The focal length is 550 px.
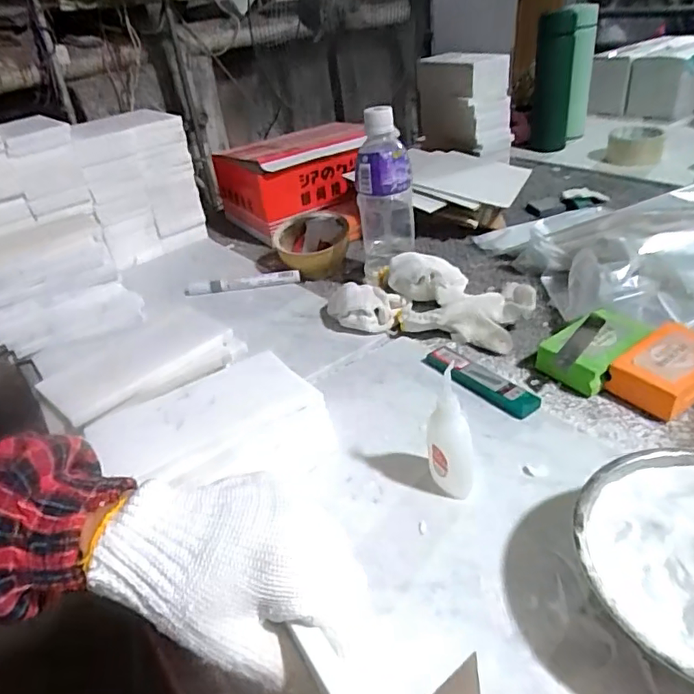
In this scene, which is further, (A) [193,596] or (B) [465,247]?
(B) [465,247]

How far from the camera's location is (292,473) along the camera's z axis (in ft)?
1.296

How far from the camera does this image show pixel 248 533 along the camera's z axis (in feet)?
0.831

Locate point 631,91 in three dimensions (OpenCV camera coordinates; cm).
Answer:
(83.5, -75.0, 161.1)

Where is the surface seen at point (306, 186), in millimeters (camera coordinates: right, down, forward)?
(-60, -236, 810)

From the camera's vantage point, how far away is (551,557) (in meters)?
0.343

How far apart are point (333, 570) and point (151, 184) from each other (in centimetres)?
64.7

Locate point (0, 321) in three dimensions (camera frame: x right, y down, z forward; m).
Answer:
(-0.383, -0.028, 0.606)

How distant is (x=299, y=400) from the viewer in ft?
1.322

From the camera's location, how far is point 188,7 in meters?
2.093

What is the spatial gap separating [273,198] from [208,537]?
624 mm

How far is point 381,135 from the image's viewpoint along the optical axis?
571 millimetres

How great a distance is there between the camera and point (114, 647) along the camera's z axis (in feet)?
1.993

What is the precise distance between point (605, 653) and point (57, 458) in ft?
0.997

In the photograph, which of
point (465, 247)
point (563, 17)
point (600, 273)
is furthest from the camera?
point (563, 17)

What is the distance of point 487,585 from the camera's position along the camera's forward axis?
13.24 inches

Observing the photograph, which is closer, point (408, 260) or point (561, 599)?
point (561, 599)

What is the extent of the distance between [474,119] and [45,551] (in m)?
0.828

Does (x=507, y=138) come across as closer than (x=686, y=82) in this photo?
Yes

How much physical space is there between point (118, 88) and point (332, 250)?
1932 mm

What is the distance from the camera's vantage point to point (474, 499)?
389 millimetres

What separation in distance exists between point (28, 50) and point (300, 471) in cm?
235.4

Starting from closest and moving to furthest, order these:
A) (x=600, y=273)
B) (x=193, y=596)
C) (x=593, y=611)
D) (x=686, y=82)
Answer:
(x=193, y=596) < (x=593, y=611) < (x=600, y=273) < (x=686, y=82)
